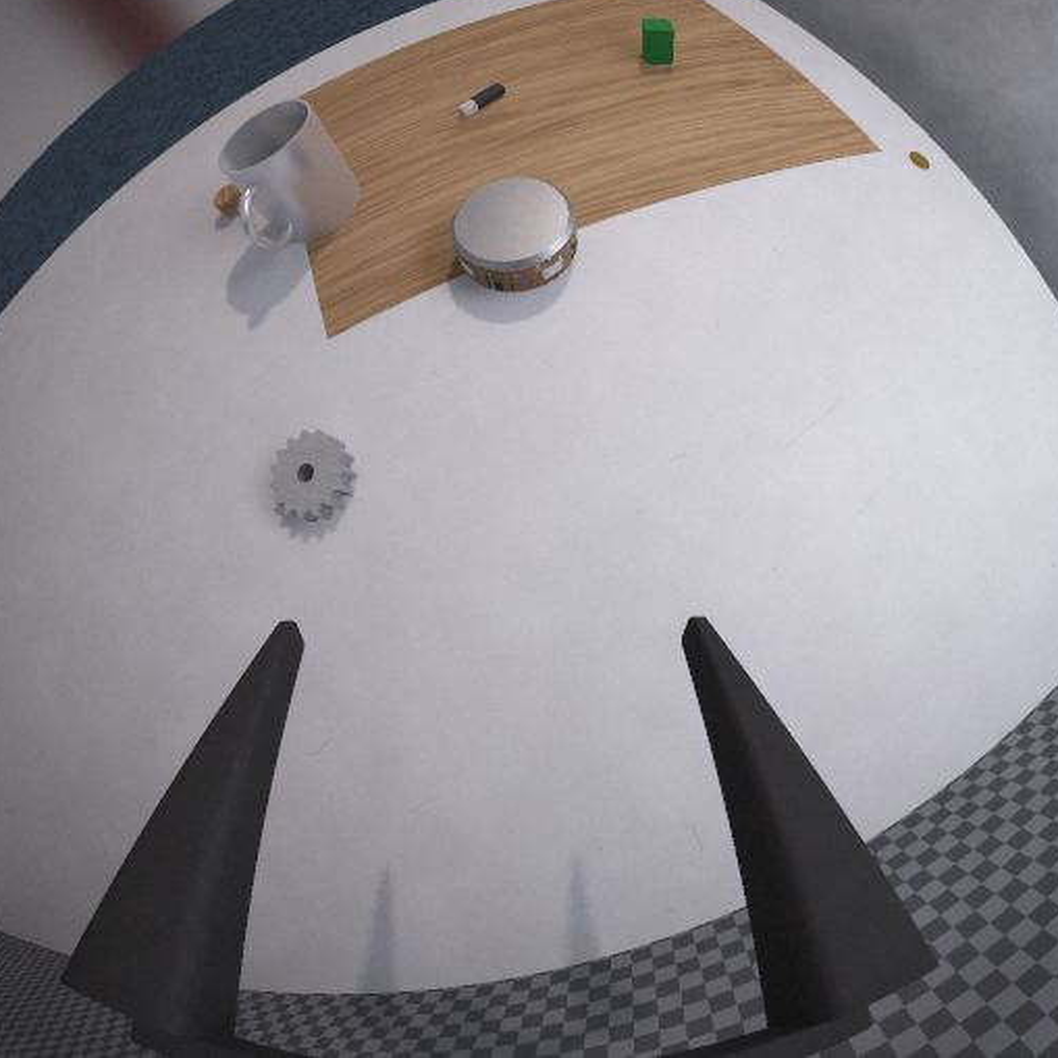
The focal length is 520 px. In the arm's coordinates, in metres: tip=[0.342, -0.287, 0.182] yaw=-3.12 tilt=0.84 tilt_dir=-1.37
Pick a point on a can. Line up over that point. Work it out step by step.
Can: at (514, 233)
Spot straight below the gripper: (553, 611)
Gap right in the image ≈ -0.012 m
Gap up in the image ≈ 0.234 m
Image right, in the arm's axes = (cos(yaw), sin(yaw)) = (cos(-3.12), sin(-3.12)) = (-1.000, -0.022)
Image up, in the arm's axes = (-sin(yaw), cos(yaw)) = (0.022, -1.000)
Move = gap right × image right + gap up × image up = -0.012 × (-1.000, -0.022) + 0.234 × (0.022, -1.000) = (0.017, -0.234) m
New position = tip + move = (0.342, -0.287) + (0.017, -0.234) = (0.359, -0.521) m
Length of the move = √(0.017² + (-0.234)²) = 0.235 m
Already lined up (within 0.02 m)? 0.235 ≥ 0.02, so no
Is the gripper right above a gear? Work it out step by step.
Gear: at (325, 481)
Spot straight below the gripper: (553, 611)
Gap right in the image ≈ -0.140 m
Gap up in the image ≈ 0.081 m
Image right, in the arm's axes = (cos(yaw), sin(yaw)) = (cos(-3.12), sin(-3.12)) = (-1.000, -0.022)
Image up, in the arm's axes = (-sin(yaw), cos(yaw)) = (0.022, -1.000)
Move = gap right × image right + gap up × image up = -0.140 × (-1.000, -0.022) + 0.081 × (0.022, -1.000) = (0.142, -0.078) m
New position = tip + move = (0.342, -0.287) + (0.142, -0.078) = (0.484, -0.365) m
Length of the move = √(0.142² + (-0.078)²) = 0.162 m
Lined up (within 0.02 m)? 0.162 ≥ 0.02, so no
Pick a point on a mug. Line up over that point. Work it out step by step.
Mug: at (292, 177)
Spot straight below the gripper: (553, 611)
Gap right in the image ≈ -0.169 m
Gap up in the image ≈ 0.304 m
Image right, in the arm's axes = (cos(yaw), sin(yaw)) = (cos(-3.12), sin(-3.12)) = (-1.000, -0.022)
Image up, in the arm's axes = (-sin(yaw), cos(yaw)) = (0.022, -1.000)
Move = gap right × image right + gap up × image up = -0.169 × (-1.000, -0.022) + 0.304 × (0.022, -1.000) = (0.176, -0.300) m
New position = tip + move = (0.342, -0.287) + (0.176, -0.300) = (0.518, -0.587) m
Length of the move = √(0.176² + (-0.300)²) = 0.348 m
Already lined up (within 0.02 m)? 0.348 ≥ 0.02, so no
